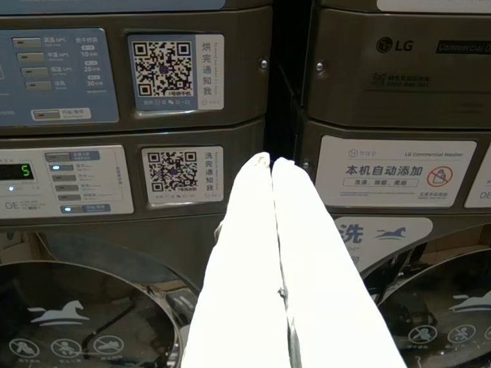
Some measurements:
Edge to edge, how wide is the QR label @ (182, 169)?
9.9cm
